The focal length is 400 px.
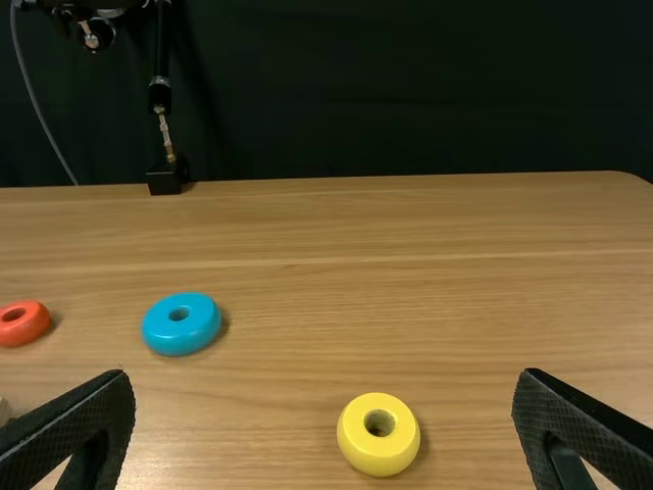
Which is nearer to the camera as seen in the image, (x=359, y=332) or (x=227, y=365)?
(x=227, y=365)

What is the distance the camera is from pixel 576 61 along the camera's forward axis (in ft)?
1.972

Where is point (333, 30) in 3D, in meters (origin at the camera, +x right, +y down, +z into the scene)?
(0.020, -0.333, 0.605)

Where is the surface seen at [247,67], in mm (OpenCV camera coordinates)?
(-118, -291, 641)

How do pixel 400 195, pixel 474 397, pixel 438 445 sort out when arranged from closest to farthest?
pixel 438 445 < pixel 474 397 < pixel 400 195

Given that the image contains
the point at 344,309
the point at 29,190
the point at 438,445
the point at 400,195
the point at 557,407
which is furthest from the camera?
the point at 29,190

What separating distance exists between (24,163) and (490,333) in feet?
2.750

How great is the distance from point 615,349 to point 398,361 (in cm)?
16.9

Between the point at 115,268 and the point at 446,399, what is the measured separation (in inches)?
13.73

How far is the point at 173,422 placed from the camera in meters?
0.261

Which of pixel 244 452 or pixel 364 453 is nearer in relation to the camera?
pixel 364 453

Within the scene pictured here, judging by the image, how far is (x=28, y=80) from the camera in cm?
65.1

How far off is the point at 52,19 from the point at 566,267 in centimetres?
62.2

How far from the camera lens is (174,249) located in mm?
449

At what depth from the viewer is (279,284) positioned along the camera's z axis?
0.387 m

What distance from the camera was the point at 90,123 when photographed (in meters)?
0.686

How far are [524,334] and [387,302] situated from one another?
11.5 centimetres

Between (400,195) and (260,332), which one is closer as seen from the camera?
(260,332)

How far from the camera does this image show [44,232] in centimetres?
49.7

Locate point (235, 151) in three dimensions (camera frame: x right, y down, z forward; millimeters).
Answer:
(-152, -171, 710)

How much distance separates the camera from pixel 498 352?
30.4 centimetres

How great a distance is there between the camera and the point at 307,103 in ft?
2.172

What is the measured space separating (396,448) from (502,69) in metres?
0.604
